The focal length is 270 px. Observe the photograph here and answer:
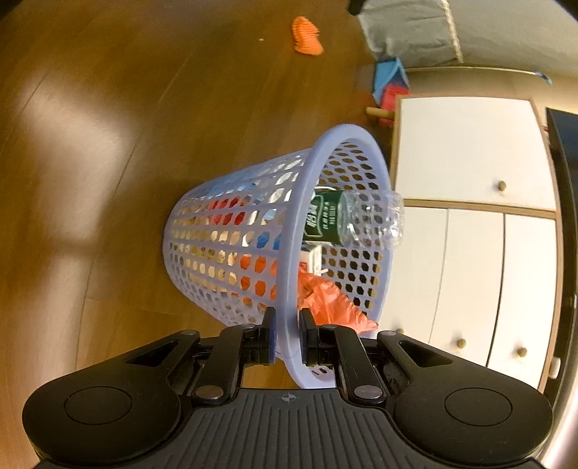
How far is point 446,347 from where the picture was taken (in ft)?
1.490

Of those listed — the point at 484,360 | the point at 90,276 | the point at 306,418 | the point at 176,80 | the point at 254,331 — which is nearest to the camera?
the point at 306,418

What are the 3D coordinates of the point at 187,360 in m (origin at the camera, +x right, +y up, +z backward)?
(-0.030, -0.034, -0.072)

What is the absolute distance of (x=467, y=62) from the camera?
25.87 inches

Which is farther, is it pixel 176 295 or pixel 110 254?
pixel 176 295

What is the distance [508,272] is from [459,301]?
0.419 ft

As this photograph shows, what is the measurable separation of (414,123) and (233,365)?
0.769 metres

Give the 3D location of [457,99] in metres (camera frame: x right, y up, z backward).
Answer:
(0.484, 0.428, -0.566)

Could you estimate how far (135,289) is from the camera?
0.237 m

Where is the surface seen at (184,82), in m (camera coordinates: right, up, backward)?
(-0.118, 0.192, -0.249)

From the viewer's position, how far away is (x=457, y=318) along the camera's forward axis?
0.458 m

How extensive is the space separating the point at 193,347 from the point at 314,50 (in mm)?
564

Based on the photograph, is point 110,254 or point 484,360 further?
point 484,360

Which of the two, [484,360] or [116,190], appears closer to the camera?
[116,190]

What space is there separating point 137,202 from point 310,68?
17.31 inches

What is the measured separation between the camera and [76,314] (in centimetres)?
18.4

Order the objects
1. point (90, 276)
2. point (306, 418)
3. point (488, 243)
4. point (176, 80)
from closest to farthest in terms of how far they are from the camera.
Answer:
1. point (306, 418)
2. point (90, 276)
3. point (176, 80)
4. point (488, 243)

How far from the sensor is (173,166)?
26.0cm

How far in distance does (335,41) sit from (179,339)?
75.4 centimetres

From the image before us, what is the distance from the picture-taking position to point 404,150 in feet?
2.052

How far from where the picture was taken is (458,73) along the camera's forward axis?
725 mm

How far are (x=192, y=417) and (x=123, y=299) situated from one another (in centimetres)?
22.8

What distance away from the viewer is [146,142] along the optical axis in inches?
8.97
